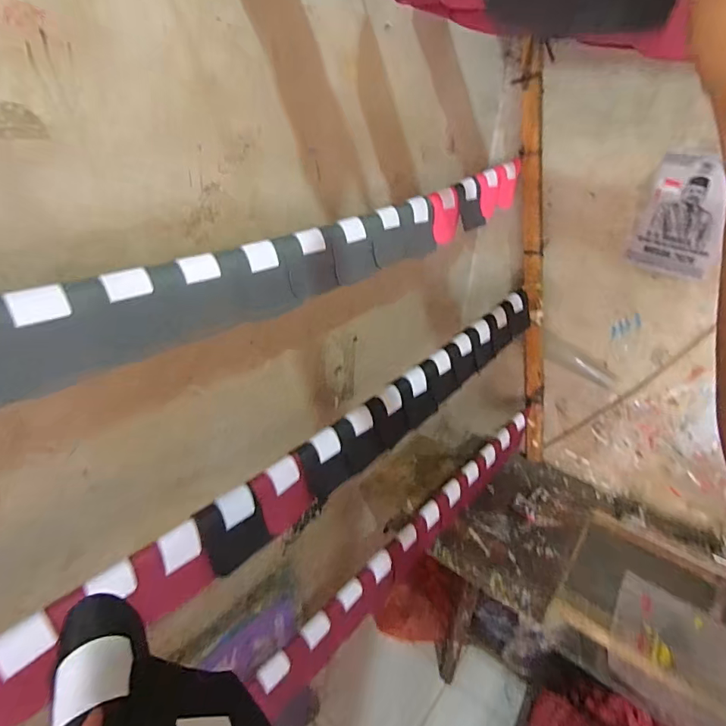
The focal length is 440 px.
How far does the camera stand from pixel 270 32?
675 mm

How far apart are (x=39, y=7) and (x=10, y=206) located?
22.1 cm

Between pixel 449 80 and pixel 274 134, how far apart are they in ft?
1.990

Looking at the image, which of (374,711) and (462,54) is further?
(374,711)

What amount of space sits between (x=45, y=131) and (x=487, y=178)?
92.0 centimetres

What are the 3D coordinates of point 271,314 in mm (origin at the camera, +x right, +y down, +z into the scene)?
(-139, -77, 673)

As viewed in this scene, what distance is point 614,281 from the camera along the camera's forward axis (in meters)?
1.247

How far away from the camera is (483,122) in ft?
4.402

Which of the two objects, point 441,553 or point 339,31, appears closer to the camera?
point 339,31

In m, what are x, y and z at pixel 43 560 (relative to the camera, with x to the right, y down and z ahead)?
(-0.501, 0.307, 0.715)

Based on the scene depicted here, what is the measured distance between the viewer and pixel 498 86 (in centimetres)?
127.1

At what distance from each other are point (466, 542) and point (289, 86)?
1170mm

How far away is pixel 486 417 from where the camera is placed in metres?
1.800

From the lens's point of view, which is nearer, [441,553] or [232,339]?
[232,339]

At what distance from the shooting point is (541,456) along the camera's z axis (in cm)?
155.0

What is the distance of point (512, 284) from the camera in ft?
4.781

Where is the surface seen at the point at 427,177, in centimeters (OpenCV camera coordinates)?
(17.8, -50.7, 116.3)

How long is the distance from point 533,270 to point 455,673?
4.401 feet

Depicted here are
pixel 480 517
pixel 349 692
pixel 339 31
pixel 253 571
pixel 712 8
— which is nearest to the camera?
pixel 712 8

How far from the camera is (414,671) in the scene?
4.936 feet

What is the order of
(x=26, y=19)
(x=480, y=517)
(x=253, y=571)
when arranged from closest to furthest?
(x=26, y=19) < (x=253, y=571) < (x=480, y=517)

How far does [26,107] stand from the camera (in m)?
0.492

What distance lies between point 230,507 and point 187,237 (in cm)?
42.9
